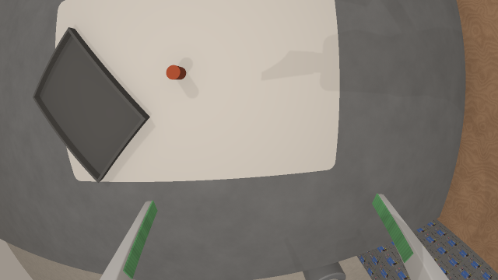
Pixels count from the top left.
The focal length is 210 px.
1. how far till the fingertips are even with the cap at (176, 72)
About 6.3in along the axis.
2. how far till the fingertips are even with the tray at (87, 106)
About 6.8in along the axis.
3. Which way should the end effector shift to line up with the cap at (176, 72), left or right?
Left for the cap at (176, 72).
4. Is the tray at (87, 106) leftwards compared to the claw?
Yes.
